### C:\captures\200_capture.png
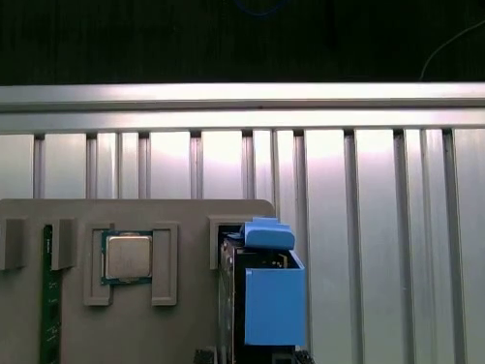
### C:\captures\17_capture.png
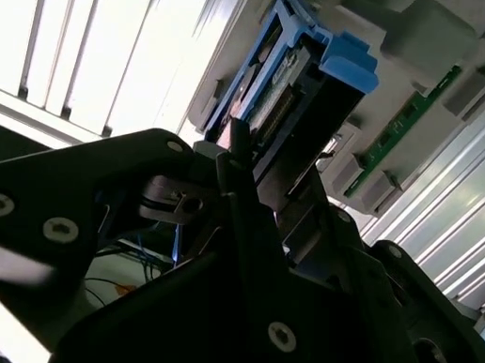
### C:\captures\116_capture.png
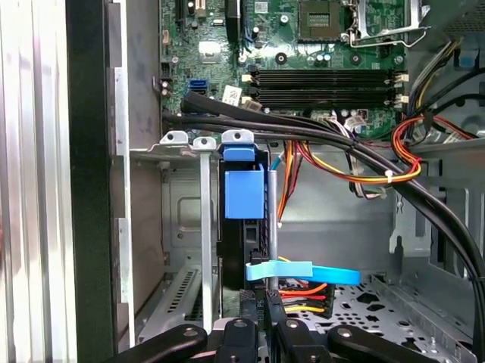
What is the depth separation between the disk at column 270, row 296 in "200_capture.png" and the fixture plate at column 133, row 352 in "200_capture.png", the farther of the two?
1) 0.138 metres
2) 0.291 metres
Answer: 1
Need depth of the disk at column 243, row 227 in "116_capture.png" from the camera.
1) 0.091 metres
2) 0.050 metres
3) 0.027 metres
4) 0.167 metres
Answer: 4
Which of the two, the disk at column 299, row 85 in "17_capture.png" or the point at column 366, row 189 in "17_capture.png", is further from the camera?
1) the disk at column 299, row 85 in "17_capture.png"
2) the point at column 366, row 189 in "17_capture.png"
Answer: 2
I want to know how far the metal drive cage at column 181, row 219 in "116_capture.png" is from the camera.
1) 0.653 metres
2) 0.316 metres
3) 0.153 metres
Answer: 2
